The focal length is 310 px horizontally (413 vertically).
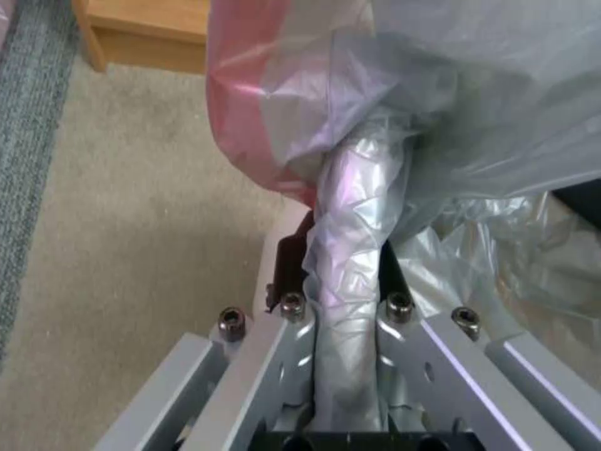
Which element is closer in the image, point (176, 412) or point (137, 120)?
point (176, 412)

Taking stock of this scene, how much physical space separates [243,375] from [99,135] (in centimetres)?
42.3

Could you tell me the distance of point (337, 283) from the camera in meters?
0.097

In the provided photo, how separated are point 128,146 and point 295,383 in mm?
395

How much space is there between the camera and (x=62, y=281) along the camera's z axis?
33.3cm

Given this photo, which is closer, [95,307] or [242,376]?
[242,376]

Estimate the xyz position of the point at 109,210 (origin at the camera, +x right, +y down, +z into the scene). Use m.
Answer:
(-0.232, -0.013, 0.369)

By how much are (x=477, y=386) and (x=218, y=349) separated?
6.5cm

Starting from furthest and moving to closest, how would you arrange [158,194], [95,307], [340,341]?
[158,194]
[95,307]
[340,341]

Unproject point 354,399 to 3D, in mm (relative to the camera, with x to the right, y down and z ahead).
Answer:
(16, 40, 92)

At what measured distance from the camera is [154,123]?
16.46 inches

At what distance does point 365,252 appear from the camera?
3.85 inches

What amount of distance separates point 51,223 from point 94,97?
0.466ft

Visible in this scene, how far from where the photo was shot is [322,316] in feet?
0.322

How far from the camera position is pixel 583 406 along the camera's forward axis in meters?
0.064

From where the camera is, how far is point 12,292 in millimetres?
320

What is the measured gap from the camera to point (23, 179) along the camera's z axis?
356 mm

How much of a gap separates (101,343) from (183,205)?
0.146 meters

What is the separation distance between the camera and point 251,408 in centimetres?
6.6

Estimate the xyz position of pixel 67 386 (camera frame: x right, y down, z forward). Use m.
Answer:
(-0.236, 0.122, 0.305)

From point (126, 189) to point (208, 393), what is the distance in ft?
1.194

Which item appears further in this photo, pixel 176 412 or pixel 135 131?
pixel 135 131

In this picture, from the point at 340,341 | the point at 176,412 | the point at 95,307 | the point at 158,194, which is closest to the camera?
the point at 176,412
